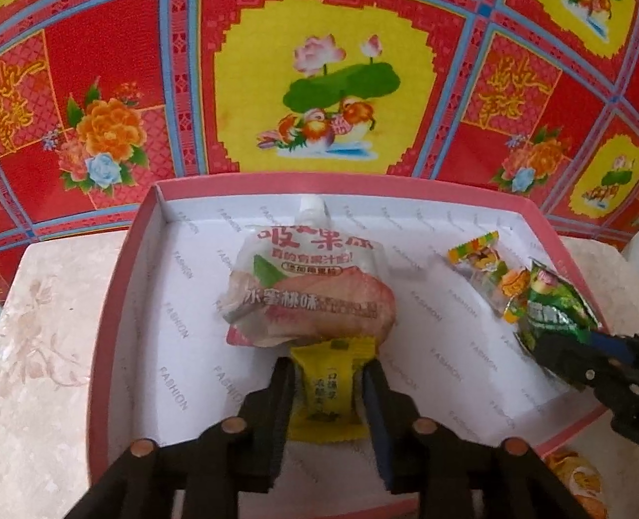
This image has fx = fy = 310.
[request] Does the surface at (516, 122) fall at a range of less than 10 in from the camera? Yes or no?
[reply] yes
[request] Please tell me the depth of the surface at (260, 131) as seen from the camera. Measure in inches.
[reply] 6.1 in
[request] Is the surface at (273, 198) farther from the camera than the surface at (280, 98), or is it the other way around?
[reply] the surface at (273, 198)
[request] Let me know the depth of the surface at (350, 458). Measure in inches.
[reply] 4.3 in
